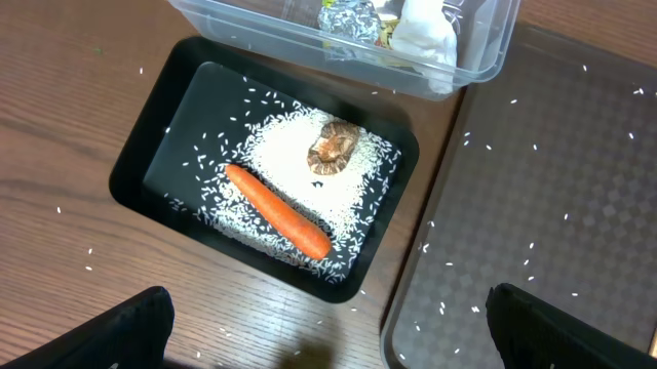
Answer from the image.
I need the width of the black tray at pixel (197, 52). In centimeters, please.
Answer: 28.3 cm
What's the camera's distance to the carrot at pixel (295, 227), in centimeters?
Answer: 33.8 cm
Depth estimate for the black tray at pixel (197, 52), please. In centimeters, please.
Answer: 36.2 cm
